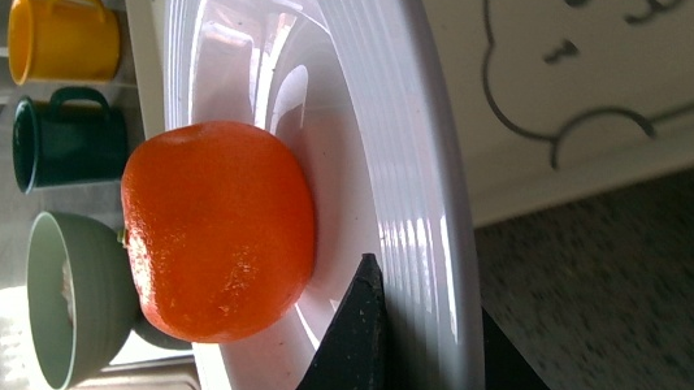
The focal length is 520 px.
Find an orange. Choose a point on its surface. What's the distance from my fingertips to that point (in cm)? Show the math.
Where the fingertips would meet: pixel (405, 269), depth ≈ 10.0 cm
Orange: pixel (215, 193), depth ≈ 14.8 cm
Ahead = object depth - fingertip depth = 14.8 - 10.0 = 4.8 cm
Right of the fingertips ≈ -5.1 cm
Down from the fingertips ≈ -1.1 cm
Straight-line distance = sqrt(ahead^2 + right^2 + down^2) = sqrt(4.8^2 + (-5.1)^2 + (-1.1)^2) = 7.1 cm
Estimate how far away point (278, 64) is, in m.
0.173
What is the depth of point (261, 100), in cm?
18.5
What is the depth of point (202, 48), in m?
0.193
